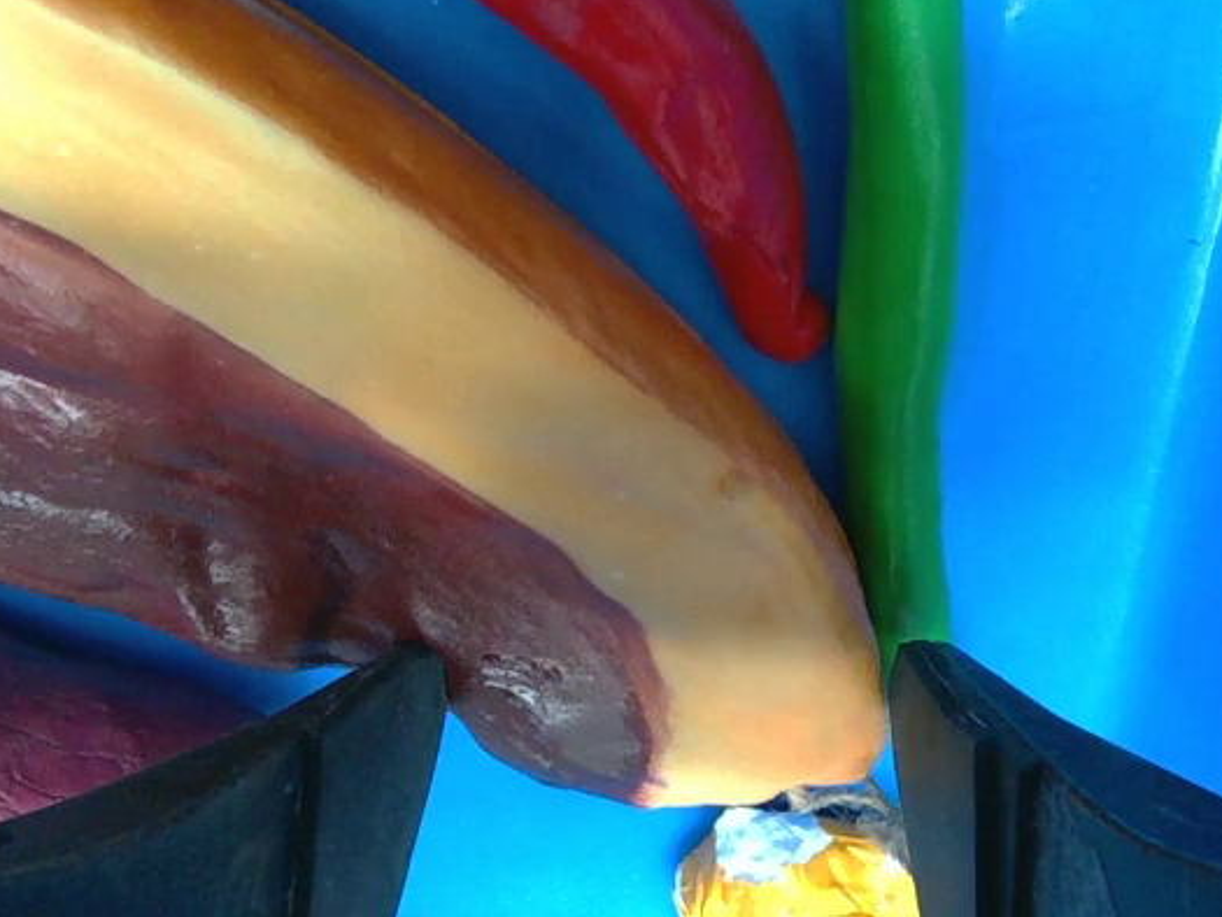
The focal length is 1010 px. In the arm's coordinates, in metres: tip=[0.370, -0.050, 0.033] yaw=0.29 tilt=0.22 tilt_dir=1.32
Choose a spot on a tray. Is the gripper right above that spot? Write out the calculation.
Tray: at (545, 913)
Spot straight below the gripper: (662, 655)
Gap right in the image: about -0.026 m
Gap up in the image: about -0.102 m
Image right, in the arm's axes = (cos(yaw), sin(yaw)) = (cos(0.29), sin(0.29)) = (0.958, 0.286)
Image up, in the arm's axes = (-sin(yaw), cos(yaw)) = (-0.286, 0.958)
Move = gap right * image right + gap up * image up = -0.026 * (0.958, 0.286) + (-0.102) * (-0.286, 0.958) = (0.004, -0.105) m
Goal = tip + move = (0.370, -0.050) + (0.004, -0.105) = (0.374, -0.155) m
Length of the move = sqrt(0.004^2 + (-0.105)^2) = 0.105 m
Lined up (within 0.02 m)? 0.105 >= 0.02, so no
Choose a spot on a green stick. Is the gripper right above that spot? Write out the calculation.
Green stick: at (899, 273)
Spot straight below the gripper: (662, 655)
Gap right in the image: about 0.030 m
Gap up in the image: about 0.057 m
Image right, in the arm's axes = (cos(yaw), sin(yaw)) = (cos(0.29), sin(0.29)) = (0.958, 0.286)
Image up, in the arm's axes = (-sin(yaw), cos(yaw)) = (-0.286, 0.958)
Move = gap right * image right + gap up * image up = 0.030 * (0.958, 0.286) + 0.057 * (-0.286, 0.958) = (0.012, 0.063) m
Goal = tip + move = (0.370, -0.050) + (0.012, 0.063) = (0.382, 0.013) m
Length of the move = sqrt(0.012^2 + 0.063^2) = 0.064 m
Lined up (within 0.02 m)? 0.064 >= 0.02, so no
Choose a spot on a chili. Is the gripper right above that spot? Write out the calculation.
Chili: at (687, 112)
Spot straight below the gripper: (662, 655)
Gap right in the image: about 0.005 m
Gap up in the image: about 0.076 m
Image right, in the arm's axes = (cos(yaw), sin(yaw)) = (cos(0.29), sin(0.29)) = (0.958, 0.286)
Image up, in the arm's axes = (-sin(yaw), cos(yaw)) = (-0.286, 0.958)
Move = gap right * image right + gap up * image up = 0.005 * (0.958, 0.286) + 0.076 * (-0.286, 0.958) = (-0.017, 0.074) m
Goal = tip + move = (0.370, -0.050) + (-0.017, 0.074) = (0.353, 0.024) m
Length of the move = sqrt((-0.017)^2 + 0.074^2) = 0.076 m
Lined up (within 0.02 m)? 0.076 >= 0.02, so no
